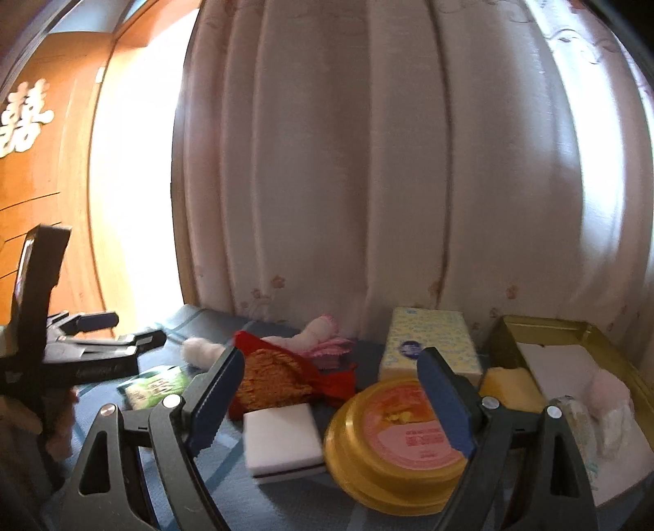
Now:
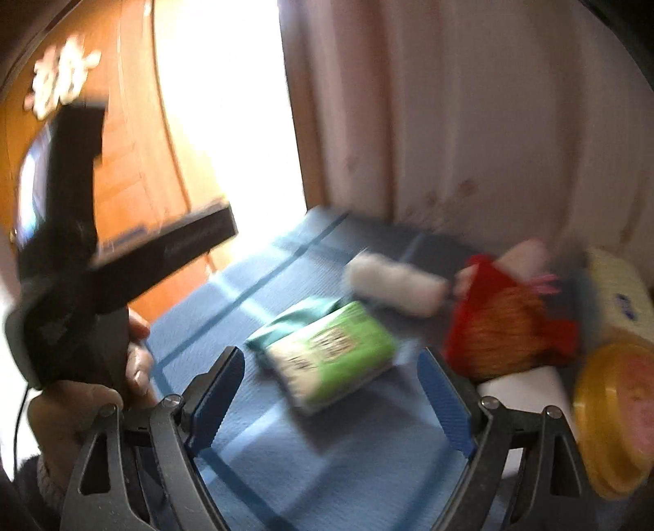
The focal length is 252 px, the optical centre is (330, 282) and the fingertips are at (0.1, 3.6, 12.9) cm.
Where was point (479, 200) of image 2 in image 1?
[290, 290]
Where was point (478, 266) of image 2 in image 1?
[236, 337]
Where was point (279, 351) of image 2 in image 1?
[131, 390]
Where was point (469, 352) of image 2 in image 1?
[239, 393]
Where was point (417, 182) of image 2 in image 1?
[244, 283]
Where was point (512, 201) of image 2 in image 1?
[316, 288]
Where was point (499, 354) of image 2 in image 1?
[255, 394]
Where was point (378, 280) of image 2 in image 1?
[199, 354]
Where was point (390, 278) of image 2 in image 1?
[206, 353]
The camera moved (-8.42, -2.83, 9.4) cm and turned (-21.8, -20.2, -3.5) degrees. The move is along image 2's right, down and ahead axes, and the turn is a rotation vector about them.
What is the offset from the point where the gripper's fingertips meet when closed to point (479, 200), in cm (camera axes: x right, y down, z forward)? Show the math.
Same point in image 1: (290, 290)
Lens distortion: too large to triangulate
Depth by eye ≈ 20.8 cm
Right of the camera ≈ 14.7 cm
Down from the camera ≈ -8.0 cm
Offset = (right, down, depth) − fingertips = (14.7, -8.0, 20.8) − (0.1, 3.6, 12.9) = (14.6, -11.6, 7.9) cm
Between the fingers? no
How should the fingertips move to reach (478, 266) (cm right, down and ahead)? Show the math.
Same point in image 1: (236, 337)
Lens distortion: too large to triangulate
Depth by eye ≈ 11.8 cm
Right of the camera ≈ 7.9 cm
Down from the camera ≈ -0.8 cm
Offset = (right, down, depth) − fingertips = (7.9, -0.8, 11.8) − (0.1, 3.6, 12.9) = (7.8, -4.4, -1.1) cm
Between the fingers? no
